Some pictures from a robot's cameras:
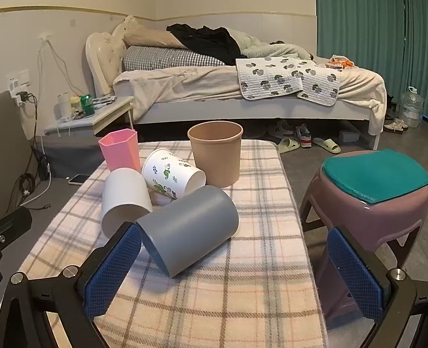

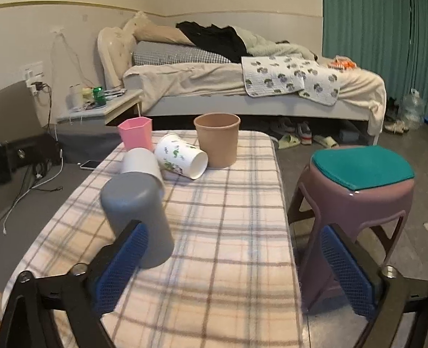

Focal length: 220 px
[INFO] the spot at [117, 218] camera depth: 0.210m.
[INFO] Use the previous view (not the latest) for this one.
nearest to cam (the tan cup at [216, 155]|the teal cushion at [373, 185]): The tan cup.
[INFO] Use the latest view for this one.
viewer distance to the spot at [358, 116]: 1.323m.
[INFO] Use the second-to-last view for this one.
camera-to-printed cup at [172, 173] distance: 0.314m.
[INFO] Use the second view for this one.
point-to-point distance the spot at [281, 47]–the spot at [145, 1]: 1.577m.
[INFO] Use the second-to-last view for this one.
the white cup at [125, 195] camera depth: 0.248m.
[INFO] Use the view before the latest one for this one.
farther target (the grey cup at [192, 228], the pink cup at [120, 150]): The pink cup.
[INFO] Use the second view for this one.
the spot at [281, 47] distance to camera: 1.539m.
